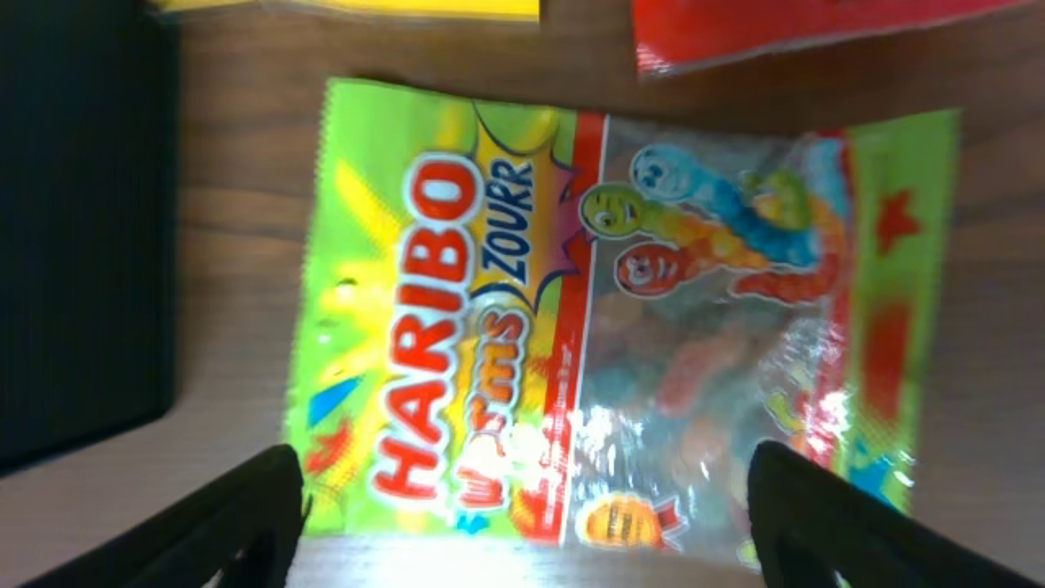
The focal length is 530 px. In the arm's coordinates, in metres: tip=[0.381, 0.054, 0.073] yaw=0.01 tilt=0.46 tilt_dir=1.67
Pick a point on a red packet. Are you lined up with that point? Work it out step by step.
Red packet: at (694, 33)
Where the gripper would land: (527, 415)
Gap right in the picture ≈ 0.051 m
Gap up in the picture ≈ 0.115 m
Picture right, in the arm's axes = (cos(yaw), sin(yaw)) = (cos(0.01), sin(0.01)) = (1.000, 0.010)
Picture up, in the arm's axes = (-sin(yaw), cos(yaw)) = (-0.010, 1.000)
Move = gap right × picture right + gap up × picture up = 0.051 × (1.000, 0.010) + 0.115 × (-0.010, 1.000) = (0.050, 0.116) m
Target = tip + move = (0.381, 0.054) + (0.050, 0.116) = (0.431, 0.170) m
Distance to move = √(0.050² + 0.116²) = 0.126 m
Lined up (within 0.02 m)? 0.126 ≥ 0.02, so no
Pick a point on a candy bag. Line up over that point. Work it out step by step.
Candy bag: at (618, 296)
Where the gripper would land: (527, 415)
Gap right in the picture ≈ 0.027 m
Gap up in the picture ≈ 0.035 m
Picture right, in the arm's axes = (cos(yaw), sin(yaw)) = (cos(0.01), sin(0.01)) = (1.000, 0.010)
Picture up, in the arm's axes = (-sin(yaw), cos(yaw)) = (-0.010, 1.000)
Move = gap right × picture right + gap up × picture up = 0.027 × (1.000, 0.010) + 0.035 × (-0.010, 1.000) = (0.027, 0.035) m
Target = tip + move = (0.381, 0.054) + (0.027, 0.035) = (0.408, 0.089) m
Distance to move = √(0.027² + 0.035²) = 0.044 m
Lined up before the move (within 0.02 m)? 0.044 ≥ 0.02, so no
